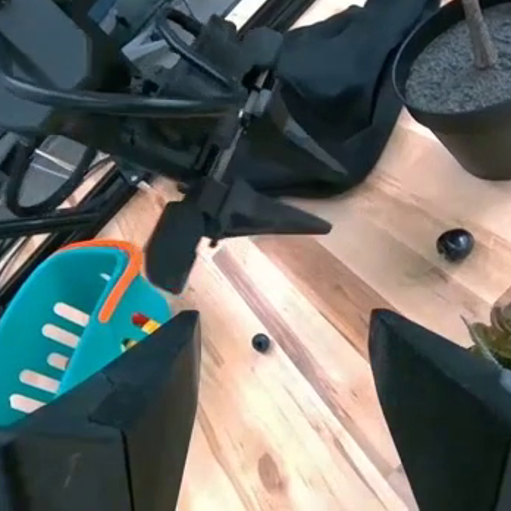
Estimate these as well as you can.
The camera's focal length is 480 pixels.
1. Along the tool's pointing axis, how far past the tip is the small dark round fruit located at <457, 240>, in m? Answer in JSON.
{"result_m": 0.225}
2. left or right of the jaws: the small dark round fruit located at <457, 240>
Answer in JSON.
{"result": "right"}
